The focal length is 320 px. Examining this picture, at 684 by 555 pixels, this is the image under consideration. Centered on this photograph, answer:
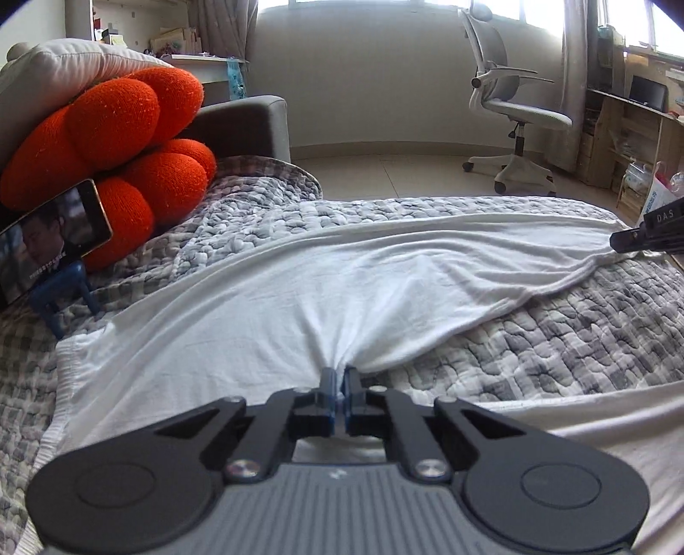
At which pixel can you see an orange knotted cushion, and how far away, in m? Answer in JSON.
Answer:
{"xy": [129, 162], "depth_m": 0.348}

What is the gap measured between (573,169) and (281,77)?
2043 millimetres

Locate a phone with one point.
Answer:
(48, 239)

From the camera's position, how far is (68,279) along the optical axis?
229 mm

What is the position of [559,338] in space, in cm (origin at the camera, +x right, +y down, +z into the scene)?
(16.0, 2.7, 18.8)

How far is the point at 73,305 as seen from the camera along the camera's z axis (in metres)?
0.267

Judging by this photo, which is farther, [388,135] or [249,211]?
[388,135]

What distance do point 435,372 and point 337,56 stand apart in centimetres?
203.5

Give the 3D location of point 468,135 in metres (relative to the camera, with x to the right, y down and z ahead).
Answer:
(0.896, -1.132, 1.826)

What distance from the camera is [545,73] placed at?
1394 mm

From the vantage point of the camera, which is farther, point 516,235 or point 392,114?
point 392,114

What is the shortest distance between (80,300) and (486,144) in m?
2.335

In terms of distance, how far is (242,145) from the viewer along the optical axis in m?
0.525

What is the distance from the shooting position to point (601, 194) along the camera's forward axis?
1475mm

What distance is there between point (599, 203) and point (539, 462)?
2.096 metres

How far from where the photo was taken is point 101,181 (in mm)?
311

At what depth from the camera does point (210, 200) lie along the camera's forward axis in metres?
0.451

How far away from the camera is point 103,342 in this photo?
20.7 cm

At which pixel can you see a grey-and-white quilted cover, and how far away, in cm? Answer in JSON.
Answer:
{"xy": [577, 341], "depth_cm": 18.2}

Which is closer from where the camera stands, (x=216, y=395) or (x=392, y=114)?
(x=216, y=395)

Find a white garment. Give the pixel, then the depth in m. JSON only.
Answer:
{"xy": [342, 290], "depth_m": 0.233}
